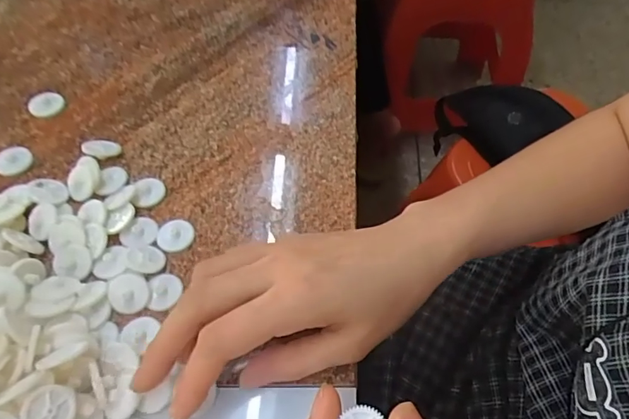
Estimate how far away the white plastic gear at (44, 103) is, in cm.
33.5
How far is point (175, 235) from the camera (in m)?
0.286
